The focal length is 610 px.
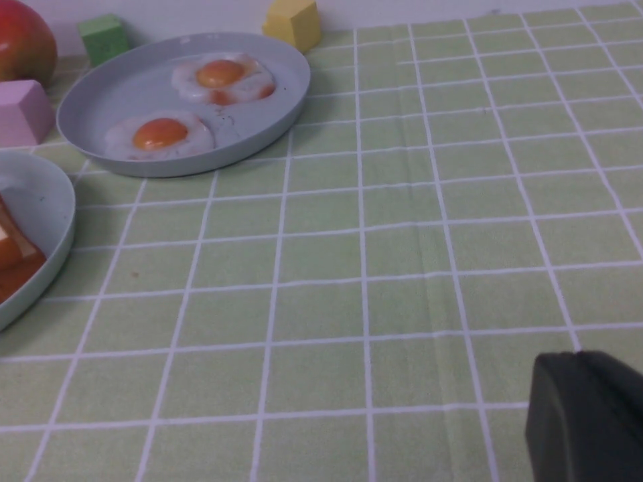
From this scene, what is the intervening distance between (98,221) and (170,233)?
52mm

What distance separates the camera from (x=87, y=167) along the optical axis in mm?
426

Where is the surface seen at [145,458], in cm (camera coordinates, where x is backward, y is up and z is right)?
(-25.7, -9.2, -7.4)

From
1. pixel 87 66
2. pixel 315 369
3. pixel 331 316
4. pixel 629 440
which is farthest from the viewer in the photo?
pixel 87 66

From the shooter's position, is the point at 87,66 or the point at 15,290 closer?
the point at 15,290

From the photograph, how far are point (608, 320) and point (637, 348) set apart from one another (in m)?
0.018

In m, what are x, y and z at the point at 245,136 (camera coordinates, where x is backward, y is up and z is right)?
(-0.426, 0.073, -0.053)

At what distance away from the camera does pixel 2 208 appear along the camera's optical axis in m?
0.368

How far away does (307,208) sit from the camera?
14.35 inches

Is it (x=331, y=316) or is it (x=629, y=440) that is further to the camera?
(x=331, y=316)

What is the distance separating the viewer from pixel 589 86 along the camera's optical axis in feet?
1.387

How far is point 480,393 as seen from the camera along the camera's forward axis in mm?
260

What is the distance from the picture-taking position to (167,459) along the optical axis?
25.6 cm

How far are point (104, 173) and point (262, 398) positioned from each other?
22.3cm

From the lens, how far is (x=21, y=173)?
411mm

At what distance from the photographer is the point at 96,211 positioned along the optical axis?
1.272ft

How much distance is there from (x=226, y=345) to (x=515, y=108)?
257 mm

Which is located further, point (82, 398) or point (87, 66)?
point (87, 66)

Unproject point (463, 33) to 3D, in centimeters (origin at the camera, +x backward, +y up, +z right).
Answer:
(-50.5, 17.1, 11.7)

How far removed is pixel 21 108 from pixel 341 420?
0.332 m

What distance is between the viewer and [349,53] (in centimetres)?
50.7

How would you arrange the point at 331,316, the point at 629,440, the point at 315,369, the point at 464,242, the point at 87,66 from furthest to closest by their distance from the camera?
the point at 87,66 > the point at 464,242 > the point at 331,316 > the point at 315,369 > the point at 629,440

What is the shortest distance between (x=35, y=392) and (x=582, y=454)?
27.1 centimetres
